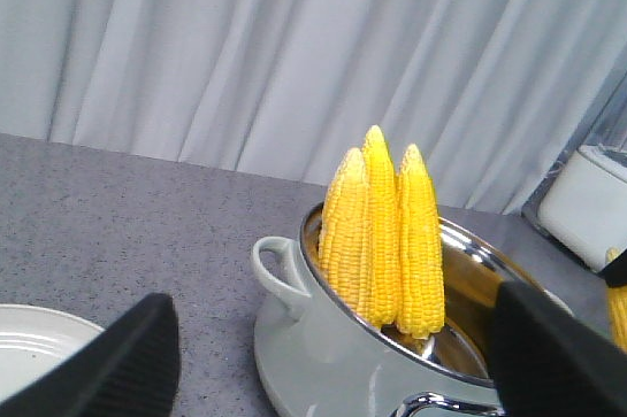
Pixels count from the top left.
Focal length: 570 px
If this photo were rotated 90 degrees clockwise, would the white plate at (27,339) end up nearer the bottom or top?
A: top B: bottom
A

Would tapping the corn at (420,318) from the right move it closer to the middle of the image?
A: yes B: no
A

